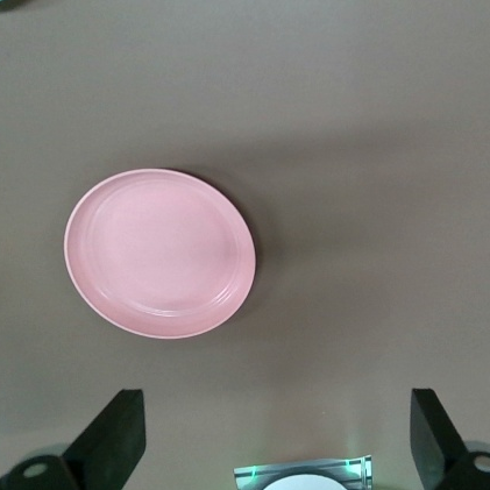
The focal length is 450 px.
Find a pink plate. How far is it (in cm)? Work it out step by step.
Position in the image: (160, 247)
Edges: (65, 253), (254, 253)
Size in pixels = 254 − 65 = 189 px
Real size ≈ 19.6 cm
Distance = focal length × real size ÷ size in pixels = 450 × 19.6 ÷ 189 = 46.7 cm
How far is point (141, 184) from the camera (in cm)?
46.4
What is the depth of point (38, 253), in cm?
49.1
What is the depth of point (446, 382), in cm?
59.2
